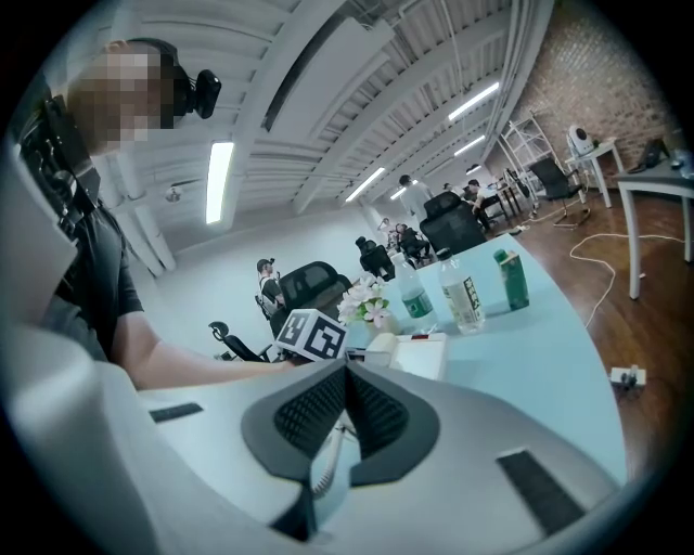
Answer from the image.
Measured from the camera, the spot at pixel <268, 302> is 1.95 m away.
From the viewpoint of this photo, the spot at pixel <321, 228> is 3.83 m away.
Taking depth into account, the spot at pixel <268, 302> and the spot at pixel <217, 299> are 1.09 m apart.
